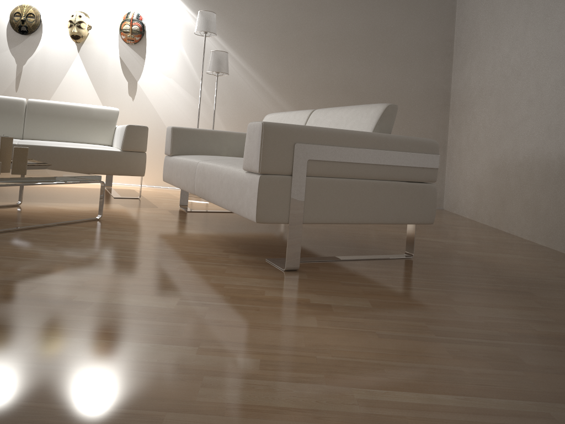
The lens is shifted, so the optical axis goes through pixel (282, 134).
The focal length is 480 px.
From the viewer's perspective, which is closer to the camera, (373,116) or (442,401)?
(442,401)

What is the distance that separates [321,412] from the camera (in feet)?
2.90

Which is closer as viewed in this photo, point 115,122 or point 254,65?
point 115,122

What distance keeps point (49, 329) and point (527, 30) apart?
346 centimetres

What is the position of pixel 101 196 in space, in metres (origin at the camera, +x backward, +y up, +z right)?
(-2.76, -0.35, -1.03)

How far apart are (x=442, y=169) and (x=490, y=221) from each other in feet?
3.78

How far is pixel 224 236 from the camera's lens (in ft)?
8.32

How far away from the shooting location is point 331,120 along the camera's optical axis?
265cm

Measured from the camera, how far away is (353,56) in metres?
4.92

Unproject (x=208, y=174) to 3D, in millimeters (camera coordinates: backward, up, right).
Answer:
(-2416, -200, -371)

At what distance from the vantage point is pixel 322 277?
1.84 metres

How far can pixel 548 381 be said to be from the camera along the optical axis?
1.09 m

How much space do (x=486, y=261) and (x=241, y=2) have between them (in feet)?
11.6

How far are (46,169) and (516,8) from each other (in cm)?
346

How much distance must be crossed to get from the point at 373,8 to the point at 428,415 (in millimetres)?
4476

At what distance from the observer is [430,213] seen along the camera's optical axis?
86.4 inches

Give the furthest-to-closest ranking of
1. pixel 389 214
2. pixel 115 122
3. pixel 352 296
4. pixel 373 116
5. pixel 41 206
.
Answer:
1. pixel 115 122
2. pixel 41 206
3. pixel 373 116
4. pixel 389 214
5. pixel 352 296

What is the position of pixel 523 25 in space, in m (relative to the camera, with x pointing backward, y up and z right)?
(-3.49, 0.79, 1.75)

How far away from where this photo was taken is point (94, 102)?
193 inches

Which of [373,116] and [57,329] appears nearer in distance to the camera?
[57,329]

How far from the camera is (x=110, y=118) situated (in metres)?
4.22

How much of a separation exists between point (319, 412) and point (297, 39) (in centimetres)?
430

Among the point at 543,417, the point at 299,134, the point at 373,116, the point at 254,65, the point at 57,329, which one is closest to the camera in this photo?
the point at 543,417
